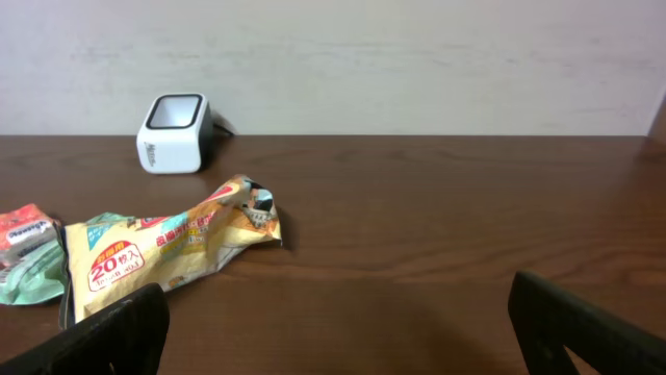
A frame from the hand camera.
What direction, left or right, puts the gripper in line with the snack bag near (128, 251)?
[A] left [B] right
A
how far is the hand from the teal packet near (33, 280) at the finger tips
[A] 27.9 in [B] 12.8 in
B
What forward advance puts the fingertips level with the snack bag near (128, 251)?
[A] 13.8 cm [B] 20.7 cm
A
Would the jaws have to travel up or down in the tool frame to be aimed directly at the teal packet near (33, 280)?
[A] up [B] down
B
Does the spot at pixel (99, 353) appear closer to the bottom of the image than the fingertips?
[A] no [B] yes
B
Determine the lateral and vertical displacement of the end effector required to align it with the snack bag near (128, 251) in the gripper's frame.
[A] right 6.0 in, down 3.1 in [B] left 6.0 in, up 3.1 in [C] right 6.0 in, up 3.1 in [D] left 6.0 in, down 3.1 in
D
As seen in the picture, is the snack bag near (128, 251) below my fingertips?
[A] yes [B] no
B
